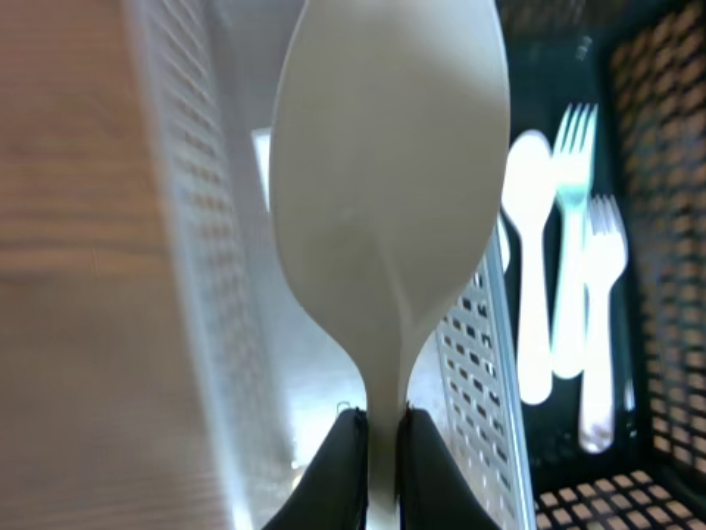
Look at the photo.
How far away from the viewer does pixel <243, 417> sit? Reply in plain English.
=> Around 224 millimetres.
Please report the distance between the lens and pixel <65, 489>. Reply in plain English.
=> Close to 276 millimetres.
distance from pixel <243, 417> to pixel <25, 147>? Reply in plain English.
=> ~185 millimetres
Find the depth of pixel <25, 147>. Reply in plain English.
=> About 262 millimetres from the camera.
I'd like the distance from the camera to pixel <37, 125>. Reply in plain English.
=> The camera is 261 millimetres from pixel <37, 125>.
What depth would a depth sensor at the camera report for pixel <649, 237>? Reply in plain English.
=> 260 millimetres from the camera.
